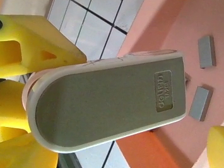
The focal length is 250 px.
A ruler laid along the stapler at pixel 108,99 would read about 59 millimetres.
The depth at the stapler at pixel 108,99 is 84 millimetres.
Side to side, the width of the stapler at pixel 108,99 is about 28 millimetres.
